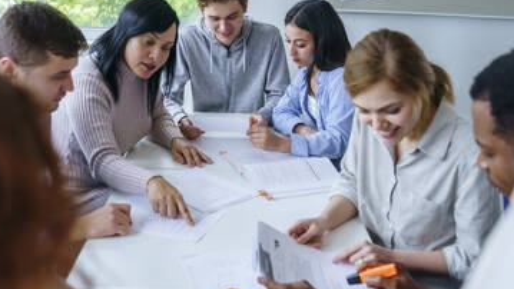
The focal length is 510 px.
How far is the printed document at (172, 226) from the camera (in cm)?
135.9
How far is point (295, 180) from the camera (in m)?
1.727
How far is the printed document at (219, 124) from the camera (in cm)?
236.9
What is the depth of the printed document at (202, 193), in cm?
158.1
